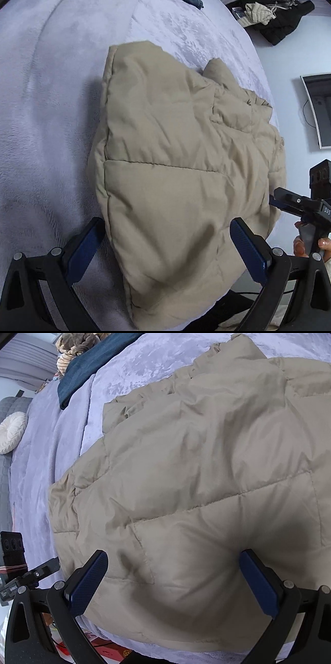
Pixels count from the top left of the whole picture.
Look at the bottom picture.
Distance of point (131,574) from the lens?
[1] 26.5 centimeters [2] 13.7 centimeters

[2] 13.7 centimeters

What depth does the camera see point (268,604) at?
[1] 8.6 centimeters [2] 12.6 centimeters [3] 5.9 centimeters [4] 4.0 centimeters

[3] 5.9 centimeters

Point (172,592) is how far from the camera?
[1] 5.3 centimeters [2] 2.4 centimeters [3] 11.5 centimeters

[3] 11.5 centimeters

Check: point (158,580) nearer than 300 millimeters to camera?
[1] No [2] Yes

[2] Yes

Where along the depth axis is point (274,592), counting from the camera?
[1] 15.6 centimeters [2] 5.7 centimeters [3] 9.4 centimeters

[2] 5.7 centimeters

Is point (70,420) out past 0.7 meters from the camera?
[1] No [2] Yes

[1] No

